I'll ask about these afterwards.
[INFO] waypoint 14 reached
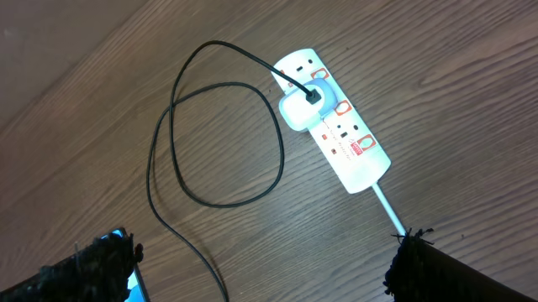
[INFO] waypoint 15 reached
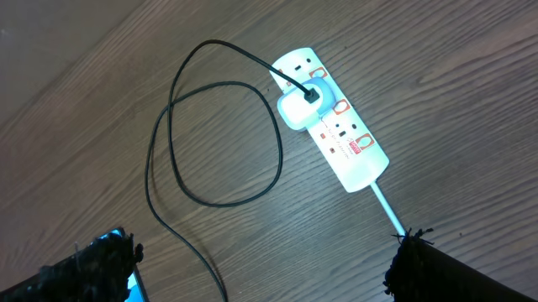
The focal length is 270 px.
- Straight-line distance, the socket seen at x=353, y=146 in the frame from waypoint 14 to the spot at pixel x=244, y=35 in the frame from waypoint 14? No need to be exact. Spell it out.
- Twenty-four centimetres
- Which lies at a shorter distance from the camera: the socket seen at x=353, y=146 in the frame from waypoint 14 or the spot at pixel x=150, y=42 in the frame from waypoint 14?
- The socket seen at x=353, y=146 in the frame from waypoint 14
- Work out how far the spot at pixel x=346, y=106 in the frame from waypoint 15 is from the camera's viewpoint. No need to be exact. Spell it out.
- Thirty-five centimetres
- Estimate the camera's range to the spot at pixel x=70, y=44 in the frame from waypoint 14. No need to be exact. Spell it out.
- Fifty centimetres
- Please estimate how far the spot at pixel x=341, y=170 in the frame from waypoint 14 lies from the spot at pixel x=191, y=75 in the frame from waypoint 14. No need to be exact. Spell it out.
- Twenty-nine centimetres
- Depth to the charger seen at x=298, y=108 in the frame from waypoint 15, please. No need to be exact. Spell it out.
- Thirty-four centimetres
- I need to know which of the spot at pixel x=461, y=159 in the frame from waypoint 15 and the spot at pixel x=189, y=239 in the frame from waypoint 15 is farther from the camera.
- The spot at pixel x=189, y=239 in the frame from waypoint 15
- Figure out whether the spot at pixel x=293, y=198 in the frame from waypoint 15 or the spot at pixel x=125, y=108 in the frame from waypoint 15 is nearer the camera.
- The spot at pixel x=293, y=198 in the frame from waypoint 15
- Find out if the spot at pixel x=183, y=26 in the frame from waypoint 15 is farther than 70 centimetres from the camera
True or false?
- False
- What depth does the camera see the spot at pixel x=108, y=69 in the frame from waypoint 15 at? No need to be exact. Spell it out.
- Fifty-one centimetres
